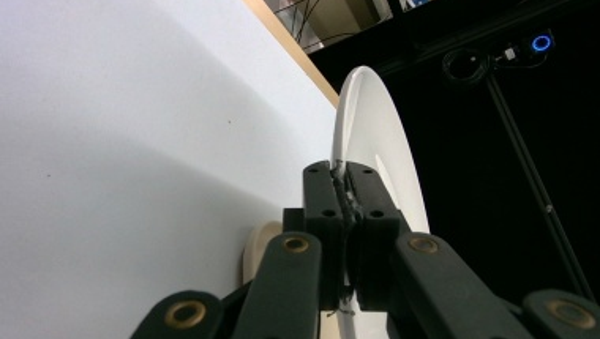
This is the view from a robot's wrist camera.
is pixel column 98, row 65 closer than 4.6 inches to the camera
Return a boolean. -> false
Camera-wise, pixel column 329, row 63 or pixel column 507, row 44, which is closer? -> pixel column 507, row 44
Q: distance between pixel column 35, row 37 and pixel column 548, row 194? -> about 56.4 inches
